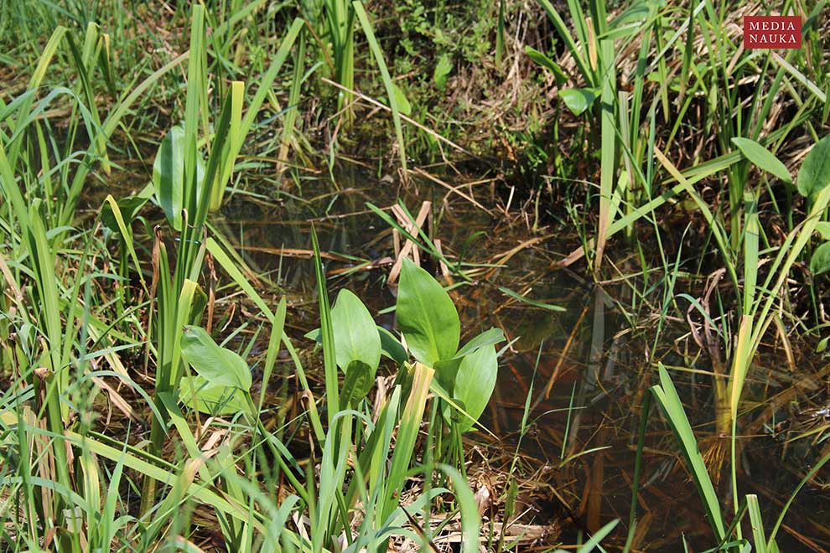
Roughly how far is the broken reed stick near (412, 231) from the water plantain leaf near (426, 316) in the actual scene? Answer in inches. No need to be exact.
Estimated: 20 in.
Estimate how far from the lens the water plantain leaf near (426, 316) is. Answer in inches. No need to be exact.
That's 56 in.
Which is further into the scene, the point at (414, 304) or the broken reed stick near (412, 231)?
My answer is the broken reed stick near (412, 231).
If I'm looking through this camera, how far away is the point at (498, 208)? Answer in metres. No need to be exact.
It's about 2.08 m away.
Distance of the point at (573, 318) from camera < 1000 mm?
no
